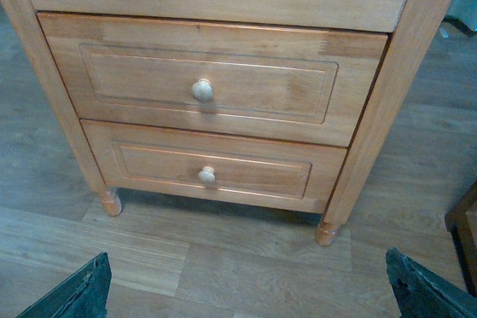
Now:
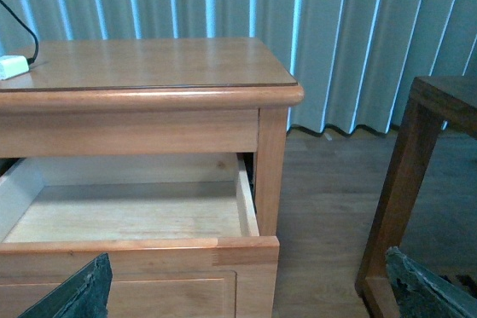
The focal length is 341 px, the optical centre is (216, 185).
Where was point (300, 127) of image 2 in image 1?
hidden
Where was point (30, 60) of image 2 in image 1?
out of view
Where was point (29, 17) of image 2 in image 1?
out of view
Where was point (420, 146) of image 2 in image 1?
out of view
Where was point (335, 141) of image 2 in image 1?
[453, 39]
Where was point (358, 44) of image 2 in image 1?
out of view
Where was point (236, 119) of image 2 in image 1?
out of view
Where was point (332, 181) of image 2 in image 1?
[439, 90]
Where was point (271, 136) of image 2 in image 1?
[420, 10]
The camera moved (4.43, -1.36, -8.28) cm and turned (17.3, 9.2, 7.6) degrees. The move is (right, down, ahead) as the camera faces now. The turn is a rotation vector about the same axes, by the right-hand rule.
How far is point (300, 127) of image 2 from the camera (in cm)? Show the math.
Match in image 1: hidden, so can't triangulate
Depth by eye ≈ 149.1 cm
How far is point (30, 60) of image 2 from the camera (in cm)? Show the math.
Match in image 1: out of view, so can't triangulate
Depth by eye ≈ 54.9 cm
